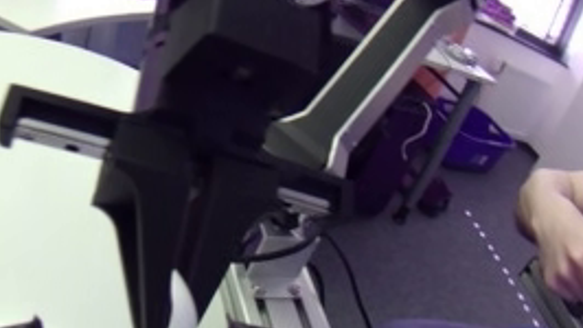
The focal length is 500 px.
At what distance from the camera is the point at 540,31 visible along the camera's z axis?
10.914 feet

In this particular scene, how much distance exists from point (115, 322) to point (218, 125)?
29.5 cm

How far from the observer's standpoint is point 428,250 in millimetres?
2018

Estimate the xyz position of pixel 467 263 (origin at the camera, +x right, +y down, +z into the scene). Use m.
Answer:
(0.795, 0.407, 2.064)

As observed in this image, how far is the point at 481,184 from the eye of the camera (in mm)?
2760

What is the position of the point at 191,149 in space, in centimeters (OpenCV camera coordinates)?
(-3.9, -0.6, 19.4)

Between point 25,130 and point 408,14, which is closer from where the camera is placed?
point 25,130

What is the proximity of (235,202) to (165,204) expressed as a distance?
32 mm

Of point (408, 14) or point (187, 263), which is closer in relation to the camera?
point (187, 263)

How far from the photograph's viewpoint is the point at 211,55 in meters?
0.166

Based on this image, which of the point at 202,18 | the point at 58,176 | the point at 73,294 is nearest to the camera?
the point at 202,18

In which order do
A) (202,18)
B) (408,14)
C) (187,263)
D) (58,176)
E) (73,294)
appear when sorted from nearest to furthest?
(202,18) < (187,263) < (73,294) < (408,14) < (58,176)

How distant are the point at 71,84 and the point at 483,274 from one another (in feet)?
6.191

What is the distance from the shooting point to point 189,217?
19.2 cm

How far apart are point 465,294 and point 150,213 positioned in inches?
76.26

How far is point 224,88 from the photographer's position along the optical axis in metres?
0.184

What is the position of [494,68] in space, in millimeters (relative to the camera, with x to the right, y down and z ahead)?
(1403, -639, 3136)

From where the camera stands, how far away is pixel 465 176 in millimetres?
2769

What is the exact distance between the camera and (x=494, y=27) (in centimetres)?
291.0

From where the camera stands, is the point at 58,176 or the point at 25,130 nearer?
the point at 25,130

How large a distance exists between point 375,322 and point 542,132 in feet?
9.003

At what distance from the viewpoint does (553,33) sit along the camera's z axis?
3.370 m

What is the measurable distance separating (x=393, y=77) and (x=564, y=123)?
3558 mm
